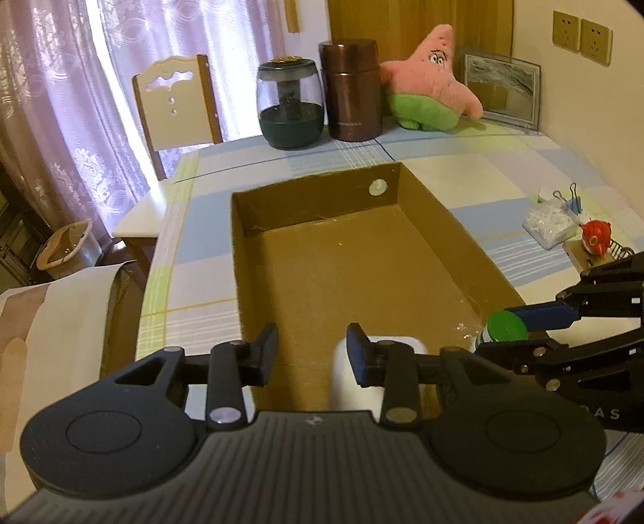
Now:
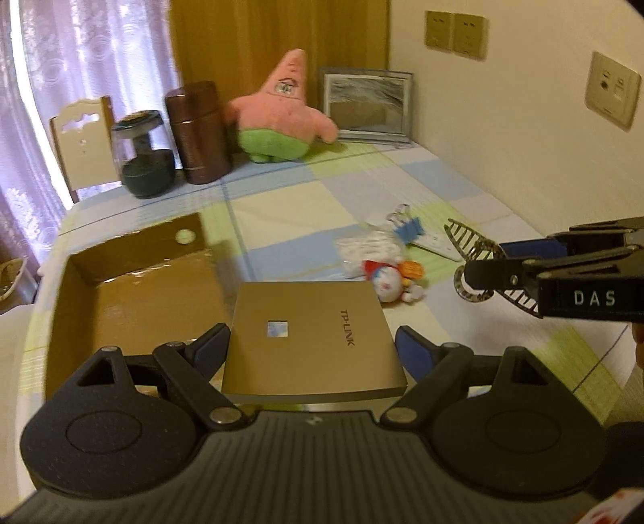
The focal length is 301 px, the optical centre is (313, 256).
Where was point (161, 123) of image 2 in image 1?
[315, 72]
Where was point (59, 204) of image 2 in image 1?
[135, 166]
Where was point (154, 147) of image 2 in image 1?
[302, 97]
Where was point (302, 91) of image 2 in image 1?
[450, 65]
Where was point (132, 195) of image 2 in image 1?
[270, 146]
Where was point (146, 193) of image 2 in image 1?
[291, 144]
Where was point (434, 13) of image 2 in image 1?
[562, 14]
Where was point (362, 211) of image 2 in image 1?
[526, 186]
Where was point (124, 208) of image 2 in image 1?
[265, 158]
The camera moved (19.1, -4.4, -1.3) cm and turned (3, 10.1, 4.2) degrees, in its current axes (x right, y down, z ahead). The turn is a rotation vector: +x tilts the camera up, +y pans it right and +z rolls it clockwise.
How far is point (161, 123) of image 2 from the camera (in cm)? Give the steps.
In image 1: (315, 72)
Lens distortion: too large to triangulate
Depth ≈ 48.4 cm
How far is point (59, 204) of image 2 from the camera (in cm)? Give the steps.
In image 1: (135, 166)
Lens distortion: too large to triangulate
Depth ≈ 115.6 cm
